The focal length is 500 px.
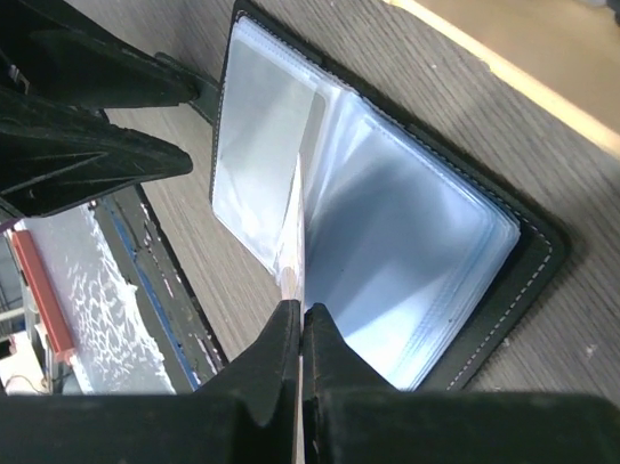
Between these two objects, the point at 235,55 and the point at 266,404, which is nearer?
the point at 266,404

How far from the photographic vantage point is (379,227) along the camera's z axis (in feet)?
0.53

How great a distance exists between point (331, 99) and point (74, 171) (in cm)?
12.6

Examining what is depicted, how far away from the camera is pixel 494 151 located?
0.13 metres

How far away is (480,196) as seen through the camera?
0.428ft

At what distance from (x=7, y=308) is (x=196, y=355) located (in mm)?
3843

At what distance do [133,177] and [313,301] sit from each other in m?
0.10

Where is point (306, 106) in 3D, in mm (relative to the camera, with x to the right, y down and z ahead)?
(-1, -44, 176)

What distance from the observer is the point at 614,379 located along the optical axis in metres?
0.12

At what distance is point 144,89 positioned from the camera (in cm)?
23.5

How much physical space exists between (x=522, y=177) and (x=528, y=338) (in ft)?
0.15

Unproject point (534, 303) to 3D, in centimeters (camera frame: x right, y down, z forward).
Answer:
(6.2, 2.0, 13.5)

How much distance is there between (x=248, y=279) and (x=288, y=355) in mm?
164

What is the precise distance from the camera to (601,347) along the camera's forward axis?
0.12m

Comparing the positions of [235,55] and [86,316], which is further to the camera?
[86,316]

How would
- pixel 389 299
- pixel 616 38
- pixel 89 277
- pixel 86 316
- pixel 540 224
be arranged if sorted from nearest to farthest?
pixel 616 38
pixel 540 224
pixel 389 299
pixel 89 277
pixel 86 316

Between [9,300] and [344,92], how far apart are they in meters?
4.08

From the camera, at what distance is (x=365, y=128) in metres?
0.16

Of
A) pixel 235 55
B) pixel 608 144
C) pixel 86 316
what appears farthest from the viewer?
pixel 86 316

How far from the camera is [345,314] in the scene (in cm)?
18.5

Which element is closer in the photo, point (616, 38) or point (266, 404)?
point (266, 404)

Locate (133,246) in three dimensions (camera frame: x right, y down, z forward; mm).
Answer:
(-139, 12, 389)

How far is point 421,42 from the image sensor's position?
142 mm
